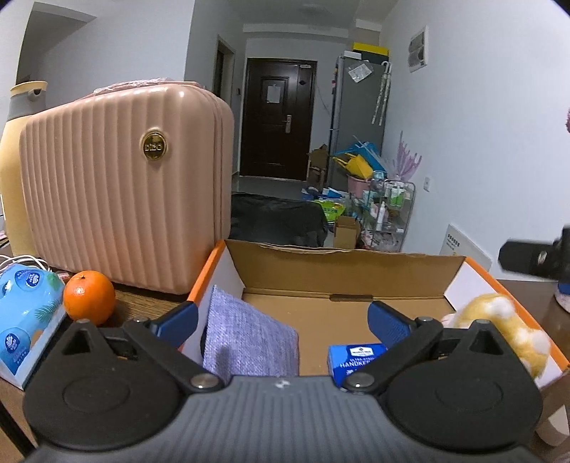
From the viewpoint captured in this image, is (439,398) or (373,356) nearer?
(439,398)

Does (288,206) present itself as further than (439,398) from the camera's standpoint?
Yes

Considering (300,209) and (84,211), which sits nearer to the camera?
(84,211)

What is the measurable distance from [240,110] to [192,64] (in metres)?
1.98

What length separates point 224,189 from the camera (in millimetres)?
317

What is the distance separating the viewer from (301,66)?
3673 millimetres

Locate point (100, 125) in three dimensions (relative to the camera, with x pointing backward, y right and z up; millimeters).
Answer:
(-200, -181, 111)

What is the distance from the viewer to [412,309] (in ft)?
0.99

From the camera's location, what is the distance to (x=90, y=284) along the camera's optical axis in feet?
0.70

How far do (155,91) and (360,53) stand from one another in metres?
2.80

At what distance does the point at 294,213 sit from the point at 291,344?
2.797ft

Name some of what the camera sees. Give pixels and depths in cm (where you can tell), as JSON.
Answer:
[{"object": "blue handkerchief pack", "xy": [351, 360], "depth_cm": 19.6}, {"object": "folded purple cloth", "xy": [249, 338], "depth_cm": 18.6}, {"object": "open cardboard box", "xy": [342, 270], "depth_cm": 30.5}, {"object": "pink ribbed suitcase", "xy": [121, 199], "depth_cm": 23.1}, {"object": "blue tissue pack", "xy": [24, 313]}, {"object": "yellow-and-white plush toy", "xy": [512, 326]}]

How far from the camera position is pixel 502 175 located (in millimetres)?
776

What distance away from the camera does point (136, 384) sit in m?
0.05

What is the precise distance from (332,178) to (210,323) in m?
2.67

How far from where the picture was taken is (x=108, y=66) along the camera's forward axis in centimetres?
189.4

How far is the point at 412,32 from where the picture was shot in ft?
4.95

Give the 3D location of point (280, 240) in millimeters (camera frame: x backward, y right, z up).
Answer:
(-1086, -14, -12)
